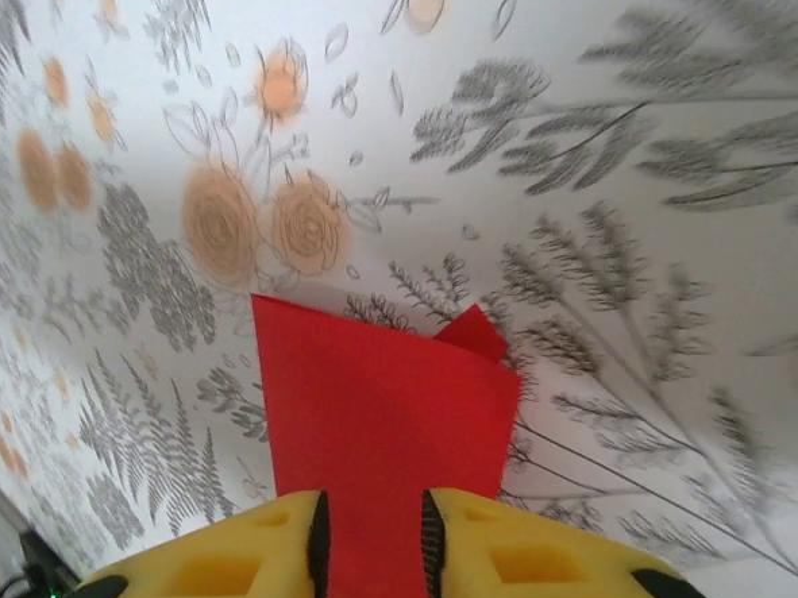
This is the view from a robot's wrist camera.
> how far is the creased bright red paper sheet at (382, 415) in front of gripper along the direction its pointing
54 millimeters.
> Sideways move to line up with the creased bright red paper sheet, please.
Right: 3 millimeters.
